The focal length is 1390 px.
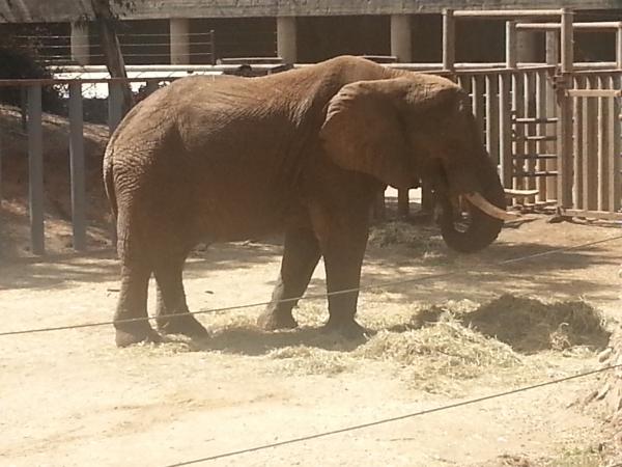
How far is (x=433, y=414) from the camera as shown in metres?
7.30

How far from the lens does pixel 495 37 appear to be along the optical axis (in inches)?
976

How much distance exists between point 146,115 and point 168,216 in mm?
709

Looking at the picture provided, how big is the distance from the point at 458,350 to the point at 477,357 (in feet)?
0.47

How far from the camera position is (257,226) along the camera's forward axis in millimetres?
9562

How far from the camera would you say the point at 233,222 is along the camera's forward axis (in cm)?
952

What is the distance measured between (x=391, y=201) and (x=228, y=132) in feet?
26.7

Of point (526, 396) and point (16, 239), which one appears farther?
point (16, 239)

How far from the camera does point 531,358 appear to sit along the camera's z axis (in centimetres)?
855

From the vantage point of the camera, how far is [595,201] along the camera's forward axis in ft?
49.5

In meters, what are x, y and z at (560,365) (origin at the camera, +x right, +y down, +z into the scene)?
(1.51, 0.80, 8.39)

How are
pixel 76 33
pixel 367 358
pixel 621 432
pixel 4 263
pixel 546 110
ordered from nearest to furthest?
pixel 621 432, pixel 367 358, pixel 4 263, pixel 546 110, pixel 76 33

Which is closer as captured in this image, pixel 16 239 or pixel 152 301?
pixel 152 301

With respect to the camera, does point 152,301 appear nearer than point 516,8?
Yes

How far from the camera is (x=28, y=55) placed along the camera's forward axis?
18.8m

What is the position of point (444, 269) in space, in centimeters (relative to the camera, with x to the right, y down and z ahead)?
(121, 32, 1260)

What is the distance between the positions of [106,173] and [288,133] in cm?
131

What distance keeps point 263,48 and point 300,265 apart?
688 inches

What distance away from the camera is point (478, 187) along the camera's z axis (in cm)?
931

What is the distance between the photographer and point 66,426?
7.23 meters

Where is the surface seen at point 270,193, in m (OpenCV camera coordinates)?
(-0.28, -0.27, 9.49)

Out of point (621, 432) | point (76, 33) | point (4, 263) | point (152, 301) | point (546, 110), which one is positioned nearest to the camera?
point (621, 432)

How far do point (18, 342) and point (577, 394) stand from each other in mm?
3925
